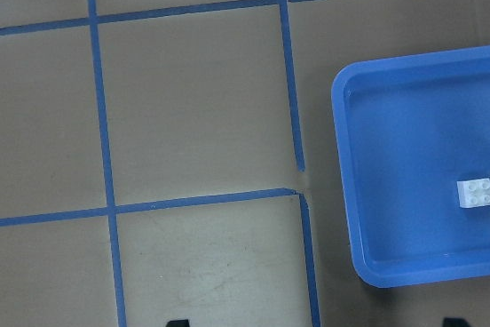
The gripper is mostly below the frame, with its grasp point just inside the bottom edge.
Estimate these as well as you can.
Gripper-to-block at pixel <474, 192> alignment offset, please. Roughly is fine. 21 cm right, 0 cm up.
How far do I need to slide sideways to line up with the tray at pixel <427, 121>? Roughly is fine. 16 cm right.
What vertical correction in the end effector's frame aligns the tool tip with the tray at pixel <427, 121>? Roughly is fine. 8 cm up.
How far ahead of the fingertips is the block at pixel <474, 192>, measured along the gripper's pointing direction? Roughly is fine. ~33 cm.
